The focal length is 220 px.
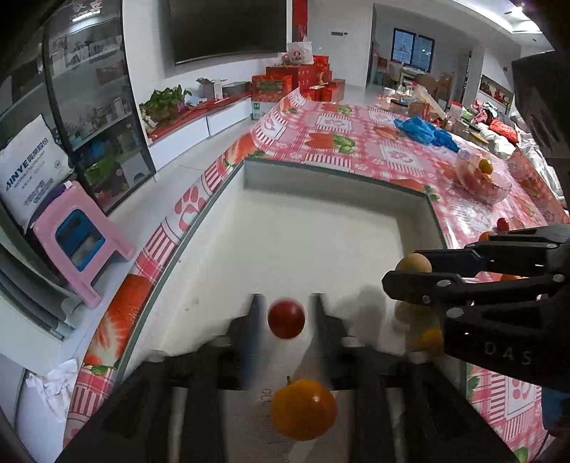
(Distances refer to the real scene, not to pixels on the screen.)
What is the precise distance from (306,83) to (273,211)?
240.1 cm

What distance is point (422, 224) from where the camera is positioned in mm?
203

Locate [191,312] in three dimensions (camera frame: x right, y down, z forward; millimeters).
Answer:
(-73, 53, 151)

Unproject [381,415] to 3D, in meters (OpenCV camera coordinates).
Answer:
(0.026, 0.046, 0.042)

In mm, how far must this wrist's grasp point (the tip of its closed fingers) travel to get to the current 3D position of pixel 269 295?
36

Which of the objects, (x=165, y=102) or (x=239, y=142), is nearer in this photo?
(x=239, y=142)

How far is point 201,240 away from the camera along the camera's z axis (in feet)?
0.57

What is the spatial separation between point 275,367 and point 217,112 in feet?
6.07

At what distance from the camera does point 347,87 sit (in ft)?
11.59

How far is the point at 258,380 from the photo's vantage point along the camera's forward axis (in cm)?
12.1

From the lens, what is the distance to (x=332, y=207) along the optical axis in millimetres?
231

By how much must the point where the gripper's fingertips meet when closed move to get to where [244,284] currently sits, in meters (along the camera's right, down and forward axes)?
(-0.033, -0.003, 0.039)

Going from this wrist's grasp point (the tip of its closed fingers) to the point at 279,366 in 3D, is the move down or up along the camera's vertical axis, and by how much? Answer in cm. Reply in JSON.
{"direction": "down", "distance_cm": 4.6}

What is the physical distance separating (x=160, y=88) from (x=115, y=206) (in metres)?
0.93

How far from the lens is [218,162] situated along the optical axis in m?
0.23

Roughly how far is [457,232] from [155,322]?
0.33 meters

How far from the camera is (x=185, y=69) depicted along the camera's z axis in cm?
121.0

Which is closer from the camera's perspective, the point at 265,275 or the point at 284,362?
the point at 284,362

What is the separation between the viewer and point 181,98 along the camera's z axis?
1.22 m

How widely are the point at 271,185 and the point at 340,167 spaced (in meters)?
0.12

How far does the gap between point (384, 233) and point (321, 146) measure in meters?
0.20

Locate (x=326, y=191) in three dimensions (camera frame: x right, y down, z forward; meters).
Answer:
(0.043, -0.057, 0.234)

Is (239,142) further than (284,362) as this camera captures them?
Yes

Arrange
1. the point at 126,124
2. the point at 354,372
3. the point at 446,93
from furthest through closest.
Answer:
the point at 446,93, the point at 126,124, the point at 354,372

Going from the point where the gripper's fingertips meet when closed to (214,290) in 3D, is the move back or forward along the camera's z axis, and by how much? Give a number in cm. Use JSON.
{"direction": "forward", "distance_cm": 3.4}

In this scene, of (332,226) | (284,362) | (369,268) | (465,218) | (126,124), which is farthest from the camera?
(126,124)

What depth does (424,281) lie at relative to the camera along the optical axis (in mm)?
102
